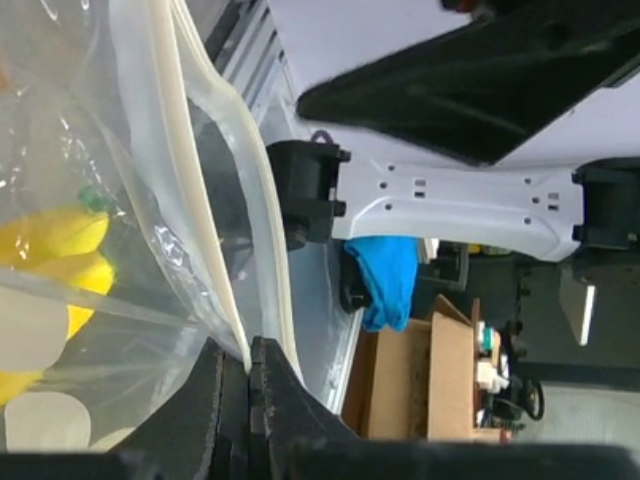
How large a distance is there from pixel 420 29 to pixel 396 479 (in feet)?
2.533

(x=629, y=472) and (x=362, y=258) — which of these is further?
(x=362, y=258)

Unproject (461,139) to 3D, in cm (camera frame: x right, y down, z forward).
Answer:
(5.1, -3.7, 23.6)

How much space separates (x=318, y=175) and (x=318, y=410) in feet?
1.389

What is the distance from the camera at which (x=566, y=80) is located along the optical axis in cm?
20.6

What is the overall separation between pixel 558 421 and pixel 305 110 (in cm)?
455.9

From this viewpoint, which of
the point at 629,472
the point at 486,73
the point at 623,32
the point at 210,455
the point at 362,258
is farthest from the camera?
the point at 362,258

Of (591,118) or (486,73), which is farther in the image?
(591,118)

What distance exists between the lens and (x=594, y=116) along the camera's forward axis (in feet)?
2.348

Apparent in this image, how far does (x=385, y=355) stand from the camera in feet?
4.723

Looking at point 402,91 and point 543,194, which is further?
point 543,194

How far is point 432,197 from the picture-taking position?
49.9 cm

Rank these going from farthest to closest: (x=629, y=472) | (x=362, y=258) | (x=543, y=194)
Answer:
(x=362, y=258)
(x=543, y=194)
(x=629, y=472)

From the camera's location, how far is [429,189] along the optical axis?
0.502m

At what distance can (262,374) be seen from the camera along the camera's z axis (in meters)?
0.109

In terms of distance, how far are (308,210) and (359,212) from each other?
4.0cm

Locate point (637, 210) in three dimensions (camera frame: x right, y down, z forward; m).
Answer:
(0.235, -0.021, 0.487)

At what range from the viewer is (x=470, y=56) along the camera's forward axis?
19.5 cm

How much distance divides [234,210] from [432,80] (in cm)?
37.8

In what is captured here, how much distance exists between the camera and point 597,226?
489 millimetres

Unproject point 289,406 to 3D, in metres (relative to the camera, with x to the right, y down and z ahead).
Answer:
(-0.005, 0.025, 0.095)

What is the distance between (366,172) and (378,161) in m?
0.014

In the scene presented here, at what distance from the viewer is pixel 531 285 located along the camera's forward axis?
14.558 feet
